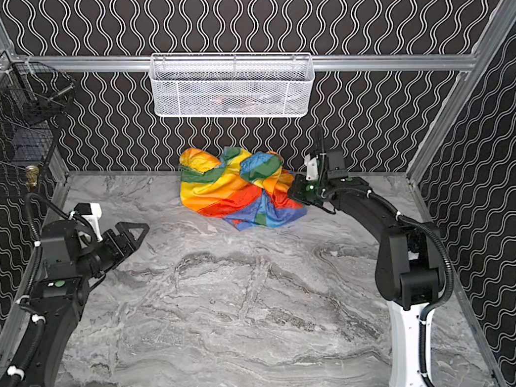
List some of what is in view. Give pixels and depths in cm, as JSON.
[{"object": "white wire mesh basket", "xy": [229, 87], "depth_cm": 61.6}, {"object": "black wire basket", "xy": [4, 152], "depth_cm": 94.5}, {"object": "small brass object", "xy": [32, 170], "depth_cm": 82.5}]
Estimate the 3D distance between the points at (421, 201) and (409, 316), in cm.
71.5
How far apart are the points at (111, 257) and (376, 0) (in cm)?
82.8
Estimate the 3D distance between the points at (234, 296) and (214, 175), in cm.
37.7
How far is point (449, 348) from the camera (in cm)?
86.6
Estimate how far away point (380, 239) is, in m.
0.623
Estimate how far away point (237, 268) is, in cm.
100.5
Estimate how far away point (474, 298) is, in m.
0.965
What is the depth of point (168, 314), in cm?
92.2
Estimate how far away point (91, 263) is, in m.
0.693
